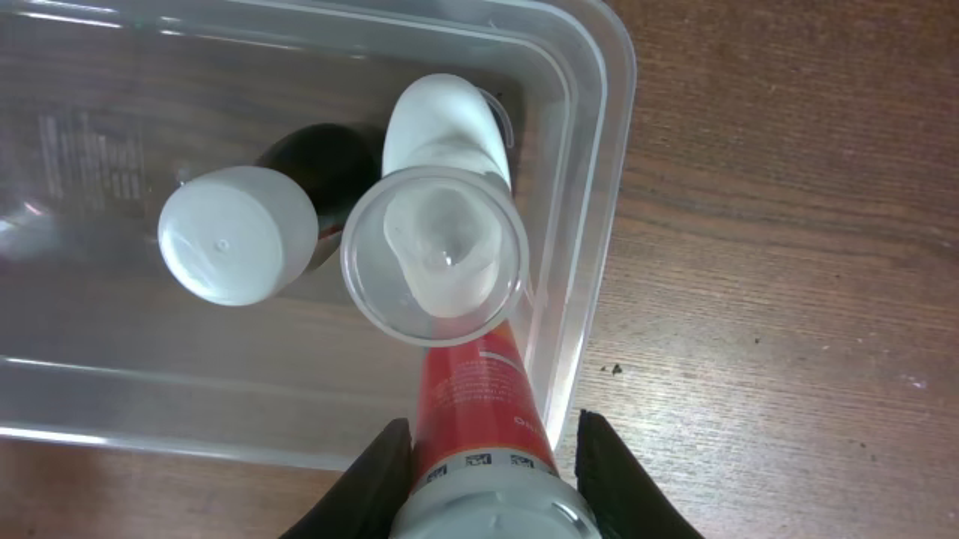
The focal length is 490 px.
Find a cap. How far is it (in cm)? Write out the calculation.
Position in the image: (237, 231)
Endpoints: (170, 268), (308, 199)
Span in the image = √((308 − 170)² + (268 − 199)²) = 154 px
Physical span ≈ 3.3 cm
Depth = focal length × physical span / span in the image = 490 × 3.3 / 154 = 10.5 cm
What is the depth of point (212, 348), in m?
0.240
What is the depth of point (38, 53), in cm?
20.1
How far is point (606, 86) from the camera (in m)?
0.113
